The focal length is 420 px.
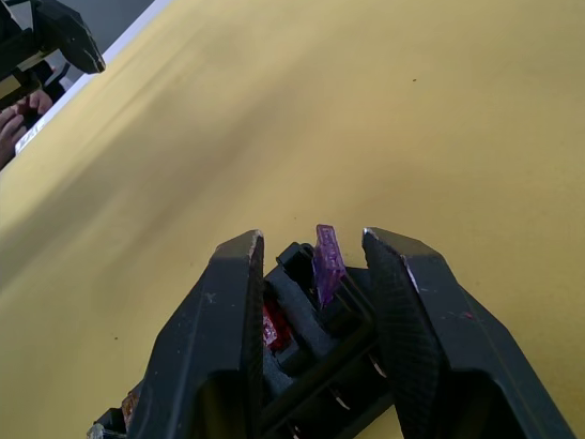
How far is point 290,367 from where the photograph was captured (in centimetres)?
10.7

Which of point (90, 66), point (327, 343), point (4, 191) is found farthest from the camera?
point (4, 191)

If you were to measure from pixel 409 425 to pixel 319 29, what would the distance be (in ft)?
0.72

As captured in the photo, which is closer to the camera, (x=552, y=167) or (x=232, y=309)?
(x=232, y=309)

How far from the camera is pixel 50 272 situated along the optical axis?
0.26m

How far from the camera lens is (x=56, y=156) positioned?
380 millimetres

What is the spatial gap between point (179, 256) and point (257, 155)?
0.06 m

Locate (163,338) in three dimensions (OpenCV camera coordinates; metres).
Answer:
(-0.020, 0.019, 0.066)

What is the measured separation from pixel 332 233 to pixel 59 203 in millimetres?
272

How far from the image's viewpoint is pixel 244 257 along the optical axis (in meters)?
0.09

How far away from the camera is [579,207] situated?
11.4 cm

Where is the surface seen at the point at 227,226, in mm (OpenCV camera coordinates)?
(-29, 3, 188)

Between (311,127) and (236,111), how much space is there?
6.3cm

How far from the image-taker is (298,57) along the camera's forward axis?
232mm

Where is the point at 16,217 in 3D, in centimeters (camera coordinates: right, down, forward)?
(-23.7, -0.1, 35.0)

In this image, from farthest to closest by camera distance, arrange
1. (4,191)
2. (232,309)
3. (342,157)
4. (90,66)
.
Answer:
1. (4,191)
2. (90,66)
3. (342,157)
4. (232,309)

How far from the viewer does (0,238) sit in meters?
0.35

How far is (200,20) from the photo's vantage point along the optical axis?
36.1 centimetres

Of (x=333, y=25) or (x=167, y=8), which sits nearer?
(x=333, y=25)

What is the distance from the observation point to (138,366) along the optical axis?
0.17 m

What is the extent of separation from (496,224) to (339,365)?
6.1cm

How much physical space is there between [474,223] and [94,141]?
31.6 cm

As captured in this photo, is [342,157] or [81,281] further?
[81,281]
